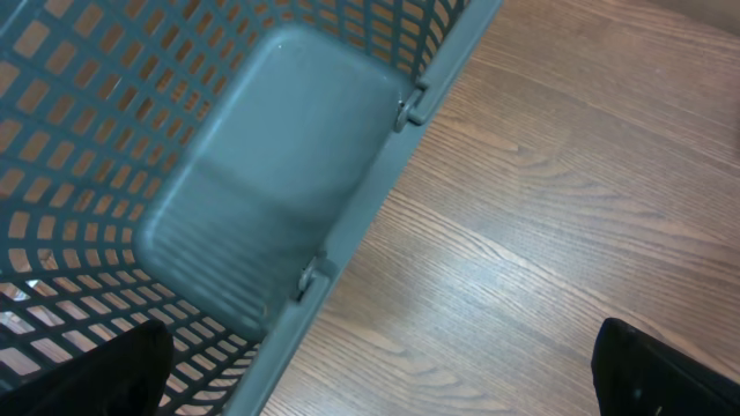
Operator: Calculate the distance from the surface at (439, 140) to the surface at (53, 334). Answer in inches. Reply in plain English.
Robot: The Euclidean distance from the surface at (439, 140) to the surface at (53, 334) measures 16.5in.
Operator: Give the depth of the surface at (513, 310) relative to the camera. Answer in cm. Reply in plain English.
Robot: From the viewpoint of this photo, the surface at (513, 310) is 43.6cm away.
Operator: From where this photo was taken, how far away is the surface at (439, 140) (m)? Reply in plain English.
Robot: In this image, the depth of the surface at (439, 140) is roughly 0.473m.
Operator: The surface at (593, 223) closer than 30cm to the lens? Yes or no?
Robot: No.
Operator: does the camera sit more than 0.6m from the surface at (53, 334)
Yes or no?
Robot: No.
